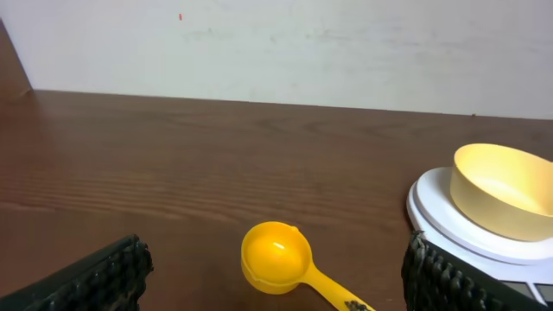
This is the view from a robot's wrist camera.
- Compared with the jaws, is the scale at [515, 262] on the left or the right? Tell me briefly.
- Right, I think.
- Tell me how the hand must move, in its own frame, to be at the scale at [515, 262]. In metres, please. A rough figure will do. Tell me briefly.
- Move the gripper 0.22m right, 0.13m down and 0.12m forward.
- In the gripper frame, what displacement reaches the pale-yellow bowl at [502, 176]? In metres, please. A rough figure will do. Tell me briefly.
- It's 0.26m right, 0.09m down and 0.21m forward in the gripper's frame.
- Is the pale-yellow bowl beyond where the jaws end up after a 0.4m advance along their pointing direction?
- no
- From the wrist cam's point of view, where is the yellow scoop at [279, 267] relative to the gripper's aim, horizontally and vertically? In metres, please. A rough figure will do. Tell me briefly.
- The move is 0.00m right and 0.14m down.
